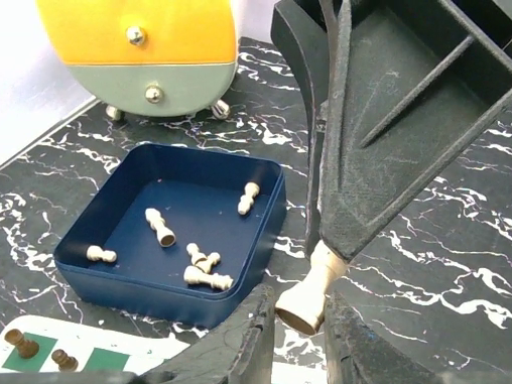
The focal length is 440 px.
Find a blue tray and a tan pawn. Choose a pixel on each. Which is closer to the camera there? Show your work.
Blue tray: pixel (186, 181), depth ≈ 53.9 cm
Tan pawn: pixel (166, 237), depth ≈ 46.7 cm
Depths: 46.7 < 53.9
Answer: tan pawn
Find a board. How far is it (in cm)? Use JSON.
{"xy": [107, 350], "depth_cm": 39.7}
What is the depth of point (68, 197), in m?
0.531
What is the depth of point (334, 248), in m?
0.130
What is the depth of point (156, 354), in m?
0.392
